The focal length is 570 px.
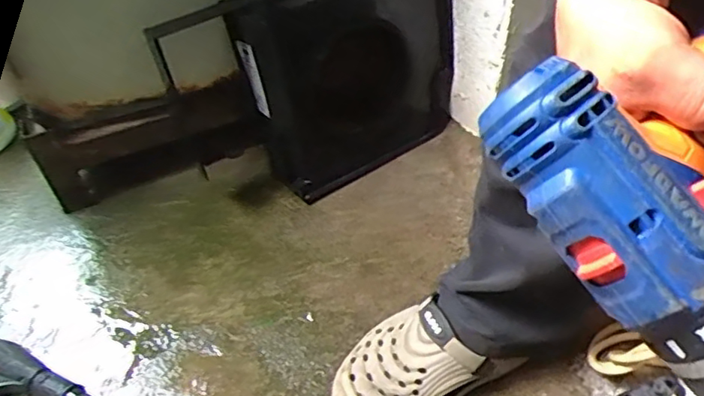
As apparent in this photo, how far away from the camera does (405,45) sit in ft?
2.929

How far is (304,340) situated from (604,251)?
568 mm

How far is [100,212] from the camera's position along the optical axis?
0.927 metres

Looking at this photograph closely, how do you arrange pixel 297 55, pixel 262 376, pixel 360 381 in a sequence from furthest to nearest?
pixel 297 55 → pixel 262 376 → pixel 360 381

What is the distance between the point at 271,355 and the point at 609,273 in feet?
1.895

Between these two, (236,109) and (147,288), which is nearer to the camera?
(147,288)

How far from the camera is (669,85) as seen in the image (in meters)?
0.238

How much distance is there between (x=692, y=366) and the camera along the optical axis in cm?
22.0

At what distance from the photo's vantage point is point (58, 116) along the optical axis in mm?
842

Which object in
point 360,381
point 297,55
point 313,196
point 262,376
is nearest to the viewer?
point 360,381

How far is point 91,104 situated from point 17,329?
329 millimetres

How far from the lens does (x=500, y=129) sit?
23.0 centimetres

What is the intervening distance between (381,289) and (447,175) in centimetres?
23.3

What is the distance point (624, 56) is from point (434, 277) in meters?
0.571

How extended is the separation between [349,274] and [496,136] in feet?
1.940

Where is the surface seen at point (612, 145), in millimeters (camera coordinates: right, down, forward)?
(98, -20, 216)

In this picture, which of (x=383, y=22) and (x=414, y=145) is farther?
(x=414, y=145)

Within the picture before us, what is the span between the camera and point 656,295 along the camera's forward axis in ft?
0.691

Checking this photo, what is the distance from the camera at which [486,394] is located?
0.673 metres

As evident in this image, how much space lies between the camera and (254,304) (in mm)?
783

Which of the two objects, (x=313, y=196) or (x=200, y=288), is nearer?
(x=200, y=288)

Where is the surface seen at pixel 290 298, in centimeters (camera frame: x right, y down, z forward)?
(-8.5, 13.8, 78.6)

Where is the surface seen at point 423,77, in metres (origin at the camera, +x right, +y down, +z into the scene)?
(0.116, -0.196, 0.931)
